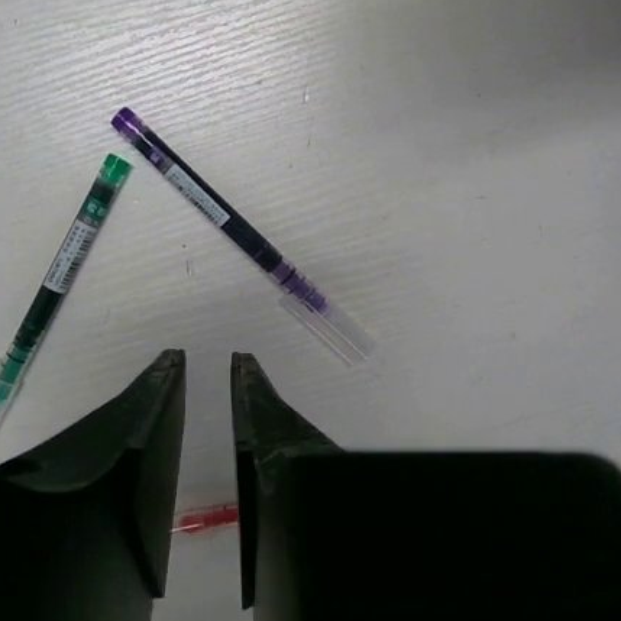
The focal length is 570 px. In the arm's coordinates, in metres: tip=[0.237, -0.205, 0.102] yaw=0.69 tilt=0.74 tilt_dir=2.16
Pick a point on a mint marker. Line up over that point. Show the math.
Mint marker: at (0, 382)
Where the gripper would land: (196, 308)
Gap right in the image ~ -0.081 m
Gap up in the image ~ -0.030 m
Image right, in the arm's axes = (cos(yaw), sin(yaw)) = (cos(0.69), sin(0.69)) = (0.771, 0.637)
Image up, in the arm's axes = (-sin(yaw), cos(yaw)) = (-0.637, 0.771)
Move = gap right * image right + gap up * image up = -0.081 * (0.771, 0.637) + (-0.030) * (-0.637, 0.771) = (-0.043, -0.075) m
Goal = tip + move = (0.237, -0.205) + (-0.043, -0.075) = (0.194, -0.280) m
Distance to move = sqrt((-0.043)**2 + (-0.075)**2) = 0.086 m
Lined up before the move (within 0.02 m)? 0.086 >= 0.02, so no
